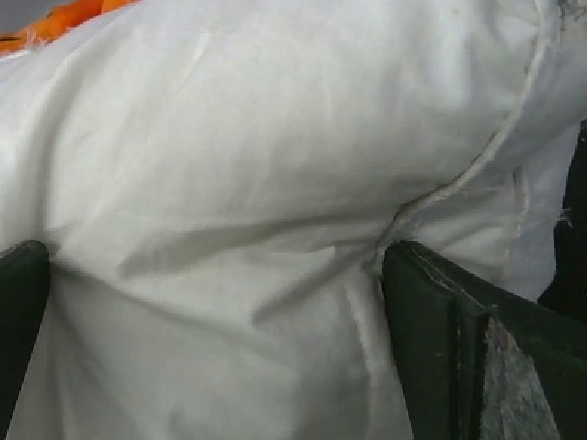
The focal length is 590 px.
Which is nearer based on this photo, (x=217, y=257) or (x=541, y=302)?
(x=217, y=257)

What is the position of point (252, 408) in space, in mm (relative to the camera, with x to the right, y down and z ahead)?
(-9, 41, 130)

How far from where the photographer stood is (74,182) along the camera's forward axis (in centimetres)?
14.0

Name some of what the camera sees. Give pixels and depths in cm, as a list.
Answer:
- bare white pillow (263, 165): 12.2 cm

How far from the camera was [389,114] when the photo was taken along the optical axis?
0.116 meters

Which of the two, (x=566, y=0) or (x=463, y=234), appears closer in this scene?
(x=566, y=0)

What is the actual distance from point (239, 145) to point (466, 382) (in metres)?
0.063

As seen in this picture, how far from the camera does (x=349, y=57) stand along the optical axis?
11.8cm

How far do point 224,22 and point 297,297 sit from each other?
65mm

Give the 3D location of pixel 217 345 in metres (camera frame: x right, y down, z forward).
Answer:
(-0.017, 0.028, 0.130)

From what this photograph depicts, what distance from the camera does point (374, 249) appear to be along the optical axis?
0.450ft

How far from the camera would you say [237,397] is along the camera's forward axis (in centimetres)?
13.0

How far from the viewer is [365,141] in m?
0.118

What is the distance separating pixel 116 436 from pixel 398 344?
0.069 m

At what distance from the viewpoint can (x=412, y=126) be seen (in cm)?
11.7

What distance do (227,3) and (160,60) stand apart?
0.021 m

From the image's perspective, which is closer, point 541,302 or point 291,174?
point 291,174

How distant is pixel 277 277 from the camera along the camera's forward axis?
0.419ft
